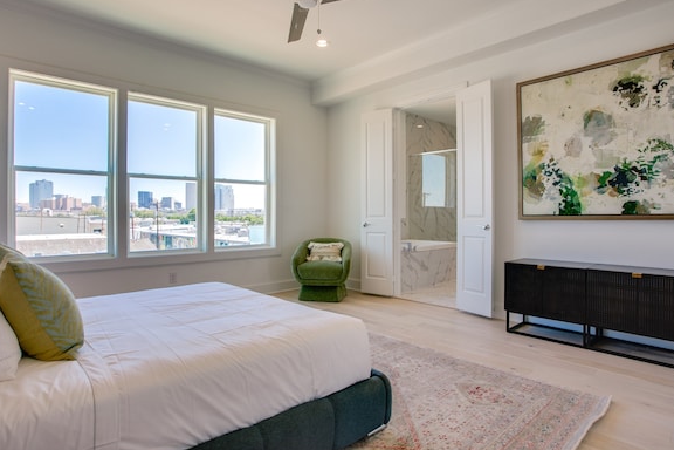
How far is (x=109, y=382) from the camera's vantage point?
3.83ft

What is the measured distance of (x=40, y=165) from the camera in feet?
12.3

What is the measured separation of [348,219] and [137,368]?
15.1 ft

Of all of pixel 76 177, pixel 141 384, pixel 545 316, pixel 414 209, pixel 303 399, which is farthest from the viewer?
pixel 414 209

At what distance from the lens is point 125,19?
3.80 metres

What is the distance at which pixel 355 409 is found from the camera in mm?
1696

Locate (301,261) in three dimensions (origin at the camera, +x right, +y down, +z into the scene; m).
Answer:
(-0.47, 0.49, 5.01)

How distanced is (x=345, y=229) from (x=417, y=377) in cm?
341

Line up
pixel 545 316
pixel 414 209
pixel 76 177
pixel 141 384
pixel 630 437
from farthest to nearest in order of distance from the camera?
1. pixel 414 209
2. pixel 76 177
3. pixel 545 316
4. pixel 630 437
5. pixel 141 384

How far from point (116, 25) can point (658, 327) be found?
550 cm

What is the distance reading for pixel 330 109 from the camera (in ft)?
19.6

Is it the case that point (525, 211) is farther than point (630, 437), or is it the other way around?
point (525, 211)

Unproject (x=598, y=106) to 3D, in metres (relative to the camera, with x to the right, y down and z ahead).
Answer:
(2.30, -1.04, 3.35)

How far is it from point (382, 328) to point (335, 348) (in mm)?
2073

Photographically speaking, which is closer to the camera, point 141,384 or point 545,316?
point 141,384

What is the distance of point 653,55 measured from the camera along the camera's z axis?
306 cm

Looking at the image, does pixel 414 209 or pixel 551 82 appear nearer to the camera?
pixel 551 82

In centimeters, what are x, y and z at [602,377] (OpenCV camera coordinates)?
(177, 102, 255)

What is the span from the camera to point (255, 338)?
1.56 meters

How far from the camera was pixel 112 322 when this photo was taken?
1.77 meters

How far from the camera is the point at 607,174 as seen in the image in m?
3.31

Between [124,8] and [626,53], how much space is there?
179 inches

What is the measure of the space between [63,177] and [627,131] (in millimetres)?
5284
